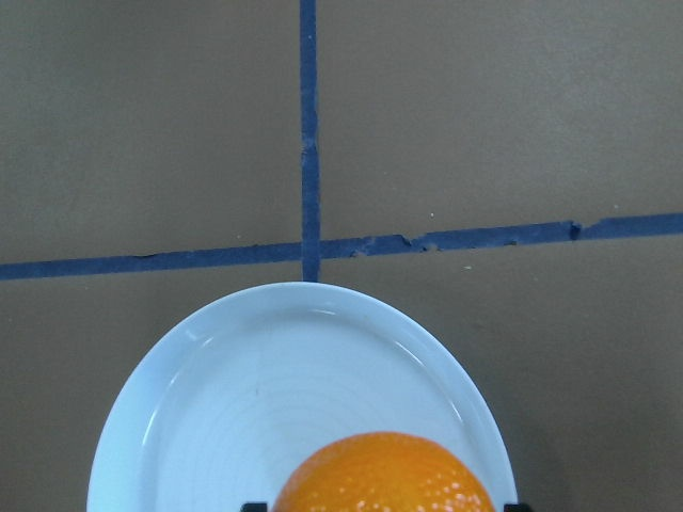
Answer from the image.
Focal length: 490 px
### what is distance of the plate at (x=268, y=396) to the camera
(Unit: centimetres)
23.7 cm.

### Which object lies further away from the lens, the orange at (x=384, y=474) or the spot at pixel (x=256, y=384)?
The spot at pixel (x=256, y=384).

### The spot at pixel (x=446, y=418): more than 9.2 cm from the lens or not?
Yes.

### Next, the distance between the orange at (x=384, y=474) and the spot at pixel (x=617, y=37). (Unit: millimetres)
238 mm.

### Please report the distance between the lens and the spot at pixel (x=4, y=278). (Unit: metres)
0.294 m.

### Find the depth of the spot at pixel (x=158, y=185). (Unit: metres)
0.287 m.

